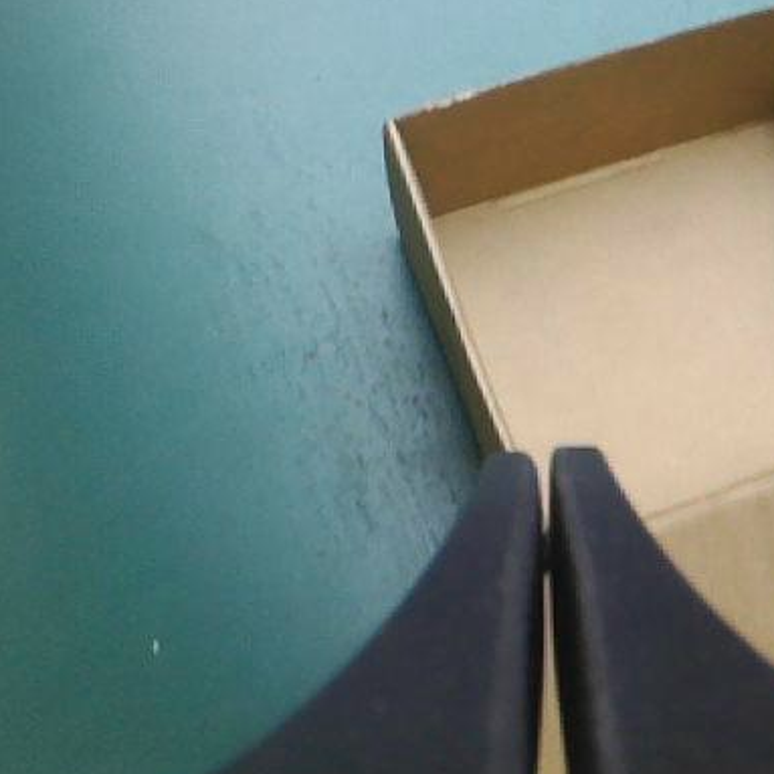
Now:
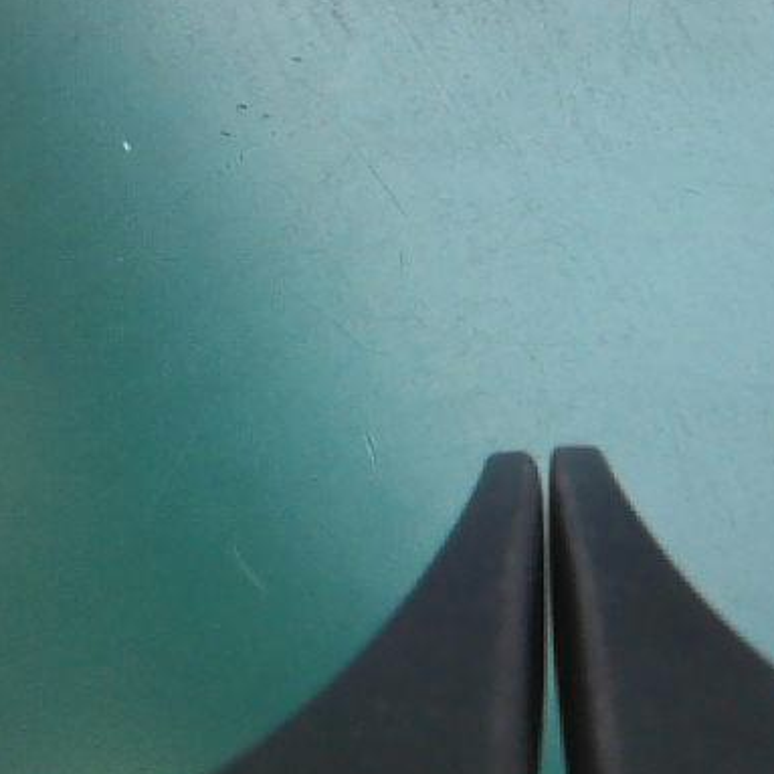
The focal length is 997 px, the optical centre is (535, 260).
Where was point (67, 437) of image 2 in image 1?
out of view
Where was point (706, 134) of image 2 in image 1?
hidden
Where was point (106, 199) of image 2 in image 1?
[134, 710]
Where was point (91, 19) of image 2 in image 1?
[129, 499]
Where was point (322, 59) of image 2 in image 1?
[344, 556]
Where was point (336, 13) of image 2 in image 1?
[360, 503]
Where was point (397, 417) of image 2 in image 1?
out of view
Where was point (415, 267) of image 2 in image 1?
out of view
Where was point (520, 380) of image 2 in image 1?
out of view
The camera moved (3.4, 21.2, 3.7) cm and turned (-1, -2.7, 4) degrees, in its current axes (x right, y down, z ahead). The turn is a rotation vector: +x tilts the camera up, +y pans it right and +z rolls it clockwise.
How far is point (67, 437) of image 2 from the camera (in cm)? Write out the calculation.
In image 1: out of view, so can't triangulate
Depth ≈ 35.0 cm
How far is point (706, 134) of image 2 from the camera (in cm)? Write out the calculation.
In image 1: hidden, so can't triangulate
Depth ≈ 39.8 cm
